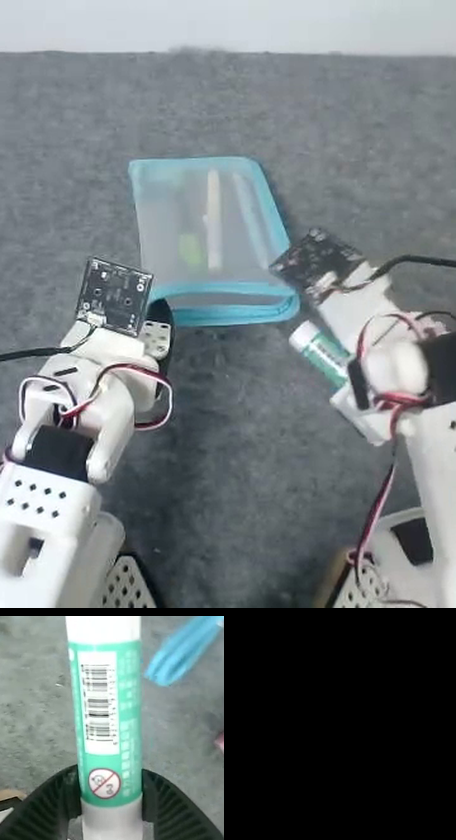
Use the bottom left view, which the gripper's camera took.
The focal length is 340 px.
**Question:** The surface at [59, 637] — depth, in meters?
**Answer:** roughly 0.214 m

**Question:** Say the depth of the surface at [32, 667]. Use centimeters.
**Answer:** roughly 21.8 cm

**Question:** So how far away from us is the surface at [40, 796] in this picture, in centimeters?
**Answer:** roughly 10.6 cm

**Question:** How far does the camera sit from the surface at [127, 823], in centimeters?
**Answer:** roughly 11.4 cm

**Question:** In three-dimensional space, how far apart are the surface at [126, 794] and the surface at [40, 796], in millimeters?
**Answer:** roughly 27 mm

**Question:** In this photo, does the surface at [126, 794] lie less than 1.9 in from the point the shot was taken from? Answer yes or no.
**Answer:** no

